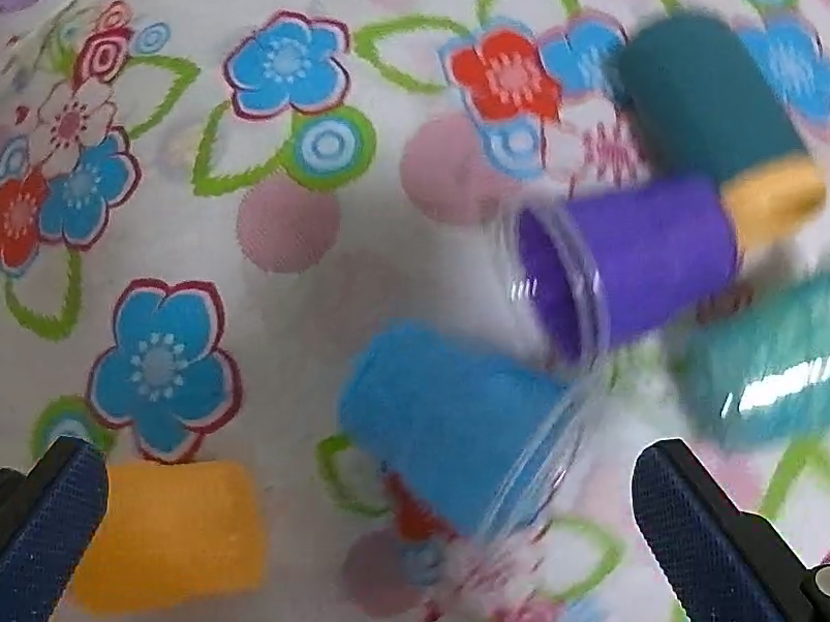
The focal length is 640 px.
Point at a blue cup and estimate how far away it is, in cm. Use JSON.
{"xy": [478, 431], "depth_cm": 19.8}
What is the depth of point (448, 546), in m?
0.243
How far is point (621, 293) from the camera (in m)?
0.204
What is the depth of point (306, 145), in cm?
32.6
